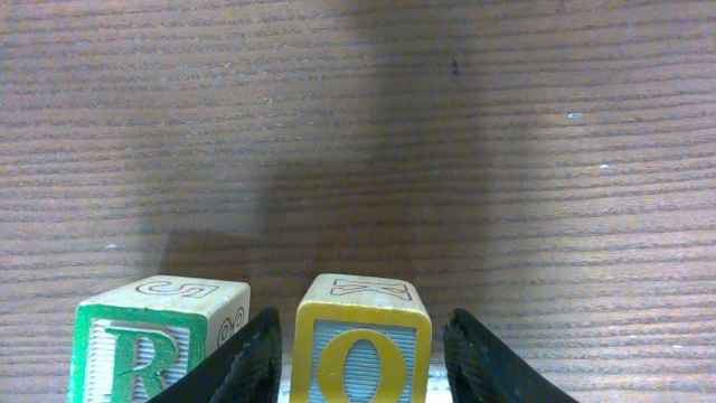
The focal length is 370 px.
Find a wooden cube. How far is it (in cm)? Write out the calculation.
Pixel: (364, 329)
Edges: (295, 338), (430, 338)
Size in the image = 430 - 295 = 135 px
True size ≈ 2.8 cm
Depth = focal length * true size / size in the image = 370 * 2.8 / 135 = 7.7 cm
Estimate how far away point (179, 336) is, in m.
0.08
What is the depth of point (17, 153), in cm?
11.0
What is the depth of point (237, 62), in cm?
10.9
